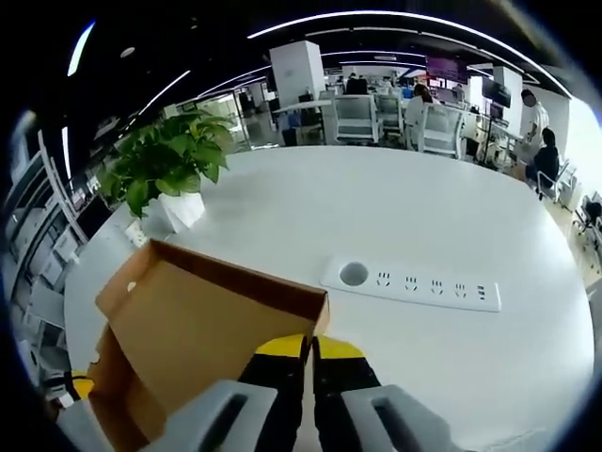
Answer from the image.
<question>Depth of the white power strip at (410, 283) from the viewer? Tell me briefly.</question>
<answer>Maybe 25.8 cm.</answer>
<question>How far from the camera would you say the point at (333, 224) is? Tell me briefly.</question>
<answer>Roughly 37.7 cm.</answer>
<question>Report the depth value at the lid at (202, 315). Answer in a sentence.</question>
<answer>The camera is 17.7 cm from the lid at (202, 315).</answer>
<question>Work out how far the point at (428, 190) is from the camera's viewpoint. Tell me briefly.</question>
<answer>Somewhere near 41.9 cm.</answer>
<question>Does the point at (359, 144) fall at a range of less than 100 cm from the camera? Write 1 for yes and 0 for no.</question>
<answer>0</answer>
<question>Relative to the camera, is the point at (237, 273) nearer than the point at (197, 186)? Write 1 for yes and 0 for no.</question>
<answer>1</answer>
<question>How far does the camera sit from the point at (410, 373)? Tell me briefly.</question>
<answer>Close to 17.3 cm.</answer>
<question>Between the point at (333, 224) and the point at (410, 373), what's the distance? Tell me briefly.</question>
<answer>Around 28.5 cm, point to point.</answer>
